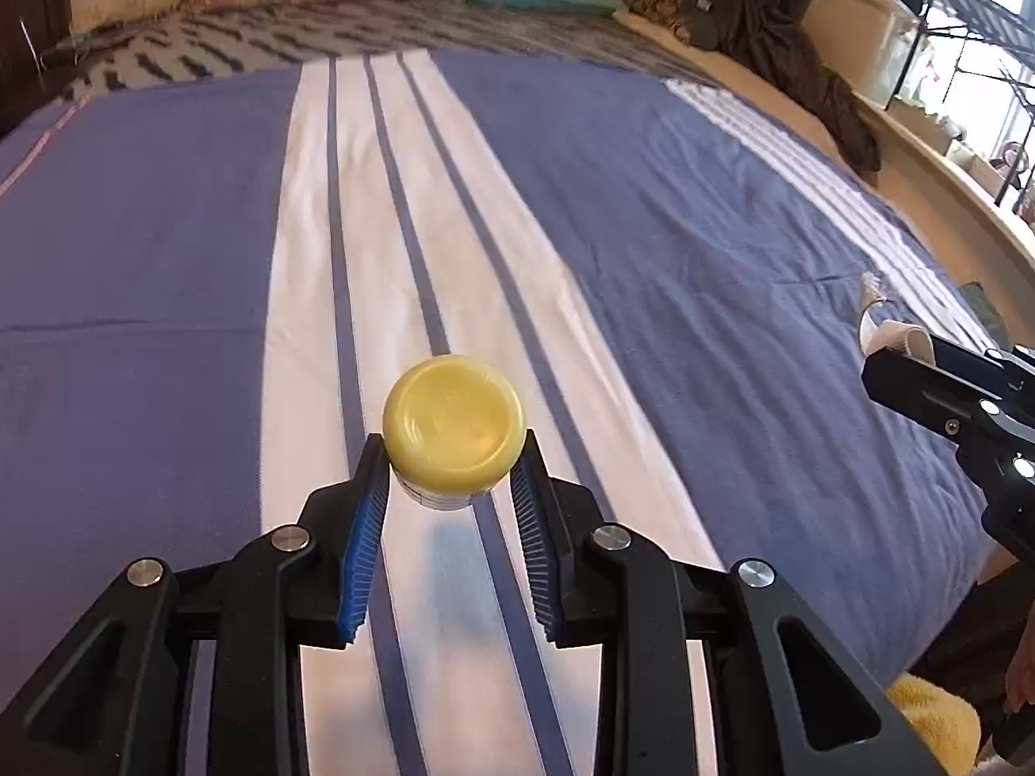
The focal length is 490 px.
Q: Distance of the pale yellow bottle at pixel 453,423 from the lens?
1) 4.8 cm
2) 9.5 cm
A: 2) 9.5 cm
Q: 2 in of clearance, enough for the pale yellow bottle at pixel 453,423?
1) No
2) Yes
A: 2) Yes
